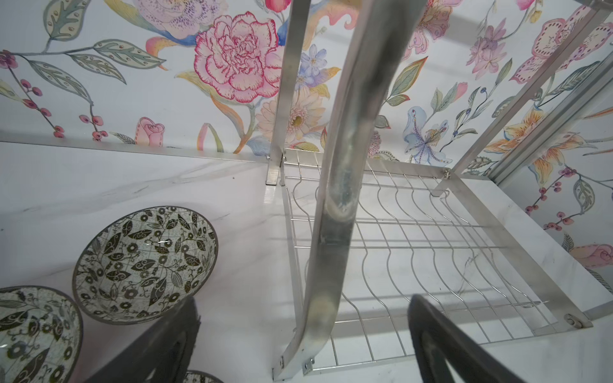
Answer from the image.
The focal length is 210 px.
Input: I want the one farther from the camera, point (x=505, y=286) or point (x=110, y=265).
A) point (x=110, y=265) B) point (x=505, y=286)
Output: B
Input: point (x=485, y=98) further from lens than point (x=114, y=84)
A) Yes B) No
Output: A
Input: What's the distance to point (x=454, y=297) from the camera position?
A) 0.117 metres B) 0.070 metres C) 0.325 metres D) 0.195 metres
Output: C
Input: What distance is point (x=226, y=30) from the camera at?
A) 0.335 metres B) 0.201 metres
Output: A
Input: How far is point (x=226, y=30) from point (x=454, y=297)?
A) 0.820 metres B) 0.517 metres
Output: B
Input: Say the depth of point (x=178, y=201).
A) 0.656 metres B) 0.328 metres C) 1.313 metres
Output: B
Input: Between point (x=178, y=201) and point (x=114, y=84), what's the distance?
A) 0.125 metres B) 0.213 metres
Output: B
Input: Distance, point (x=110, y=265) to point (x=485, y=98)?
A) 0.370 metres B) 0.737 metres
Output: B
